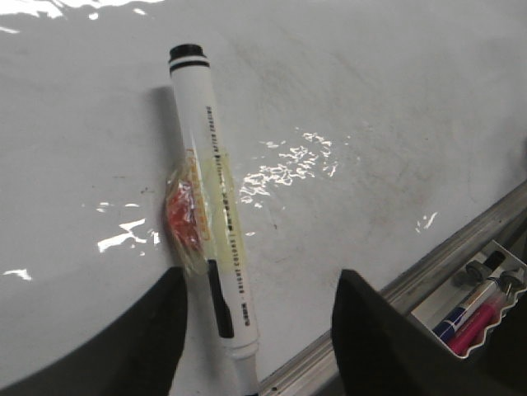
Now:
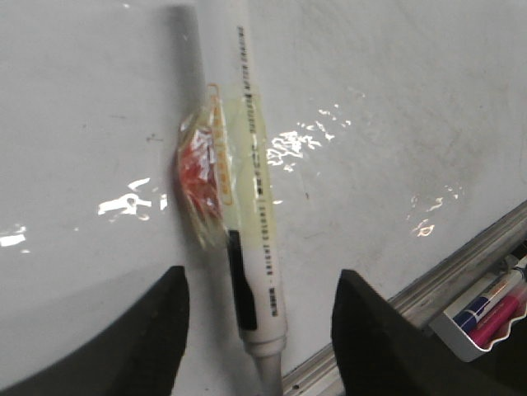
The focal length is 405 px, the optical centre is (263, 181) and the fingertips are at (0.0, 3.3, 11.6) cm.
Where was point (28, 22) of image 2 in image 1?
[49, 113]
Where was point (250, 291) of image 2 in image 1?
[227, 307]
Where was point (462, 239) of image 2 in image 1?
[418, 254]
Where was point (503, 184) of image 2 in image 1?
[454, 203]
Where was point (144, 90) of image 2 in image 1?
[138, 154]
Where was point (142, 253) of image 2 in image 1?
[141, 281]
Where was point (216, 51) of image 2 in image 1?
[191, 124]
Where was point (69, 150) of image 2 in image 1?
[82, 206]
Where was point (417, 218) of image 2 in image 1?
[375, 238]
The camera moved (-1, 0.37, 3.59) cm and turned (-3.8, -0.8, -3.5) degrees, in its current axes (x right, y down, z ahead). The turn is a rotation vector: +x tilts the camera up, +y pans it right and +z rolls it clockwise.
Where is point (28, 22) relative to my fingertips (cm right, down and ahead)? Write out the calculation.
In image 1: (49, 113)
Lens distortion: small
Without the rotation = (49, 113) rotated by (3.8, 0.8, 3.5) degrees = (59, 73)
Shift in y = 73 - 22 = 51 px
Pixels from centre = 73 - 181 = -108 px
Depth = (focal length * move down - pixels from centre * move ahead) / shift = (405 * 0.37 - (-108) * 3.59) / 51 = (149.85 - (-387.72)) / 51 = 537.57 / 51 = 10.5 cm
Right of the camera = (x - centre x) * depth / focal length = (28 - 263) * 10.5 / 405 = -6.1 cm
Down from the camera = (y - centre y) * depth / focal length = (22 - 181) * 10.5 / 405 = -4.1 cm
Offset = (right, down, depth) - fingertips = (-6.1, -4.1, 10.5) - (0.0, 3.3, 11.6) = (-6.1, -7.4, -1.1) cm
If I closed now, would that point be between the fingertips? no
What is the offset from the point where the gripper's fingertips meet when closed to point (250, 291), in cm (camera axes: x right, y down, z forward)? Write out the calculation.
In image 1: (227, 307)
Lens distortion: small
Without the rotation = (227, 307) rotated by (3.8, 0.8, 3.5) degrees = (227, 276)
Shift in x = 227 - 250 = -23 px
Pixels from centre = 227 - 263 = -36 px
Depth = (focal length * move right - pixels from centre * move ahead) / shift = (405 * (-1) - (-36) * 3.59) / (-23) = (-405 - (-129.24)) / (-23) = -275.76 / (-23) = 12.0 cm
Right of the camera = (x - centre x) * depth / focal length = (250 - 263) * 12.0 / 405 = -0.4 cm
Down from the camera = (y - centre y) * depth / focal length = (291 - 181) * 12.0 / 405 = 3.3 cm
Offset = (right, down, depth) - fingertips = (-0.4, 3.3, 12.0) - (0.0, 3.3, 11.6) = (-0.4, 0.0, 0.4) cm
If I closed now, would that point be between the fingertips? yes
